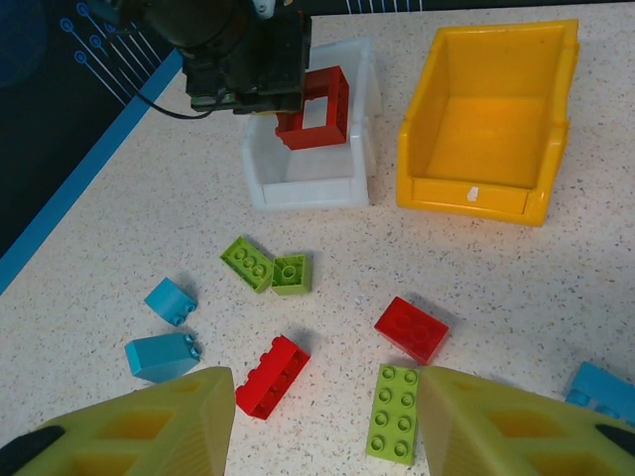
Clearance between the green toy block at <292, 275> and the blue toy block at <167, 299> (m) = 0.090 metres
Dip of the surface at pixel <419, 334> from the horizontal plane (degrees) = 3°
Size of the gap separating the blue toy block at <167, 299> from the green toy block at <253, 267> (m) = 0.048 metres
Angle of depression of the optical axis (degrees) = 54°
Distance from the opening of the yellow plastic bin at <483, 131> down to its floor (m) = 0.078 metres
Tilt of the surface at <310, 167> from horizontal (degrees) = 1°
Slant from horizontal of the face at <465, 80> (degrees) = 89°
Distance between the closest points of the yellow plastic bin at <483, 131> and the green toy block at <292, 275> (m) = 0.094 metres
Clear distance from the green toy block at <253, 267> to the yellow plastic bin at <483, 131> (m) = 0.133 metres
